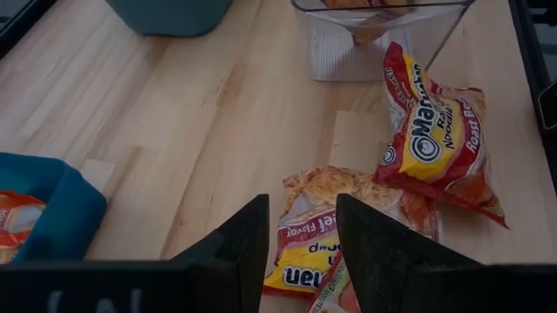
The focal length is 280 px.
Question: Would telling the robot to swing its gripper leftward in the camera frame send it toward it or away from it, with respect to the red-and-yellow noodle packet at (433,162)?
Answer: away from it

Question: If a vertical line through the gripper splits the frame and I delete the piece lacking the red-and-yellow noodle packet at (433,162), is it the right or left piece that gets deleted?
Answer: left

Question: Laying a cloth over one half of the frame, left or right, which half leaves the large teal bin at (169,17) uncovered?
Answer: right

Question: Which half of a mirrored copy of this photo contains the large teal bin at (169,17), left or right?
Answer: right

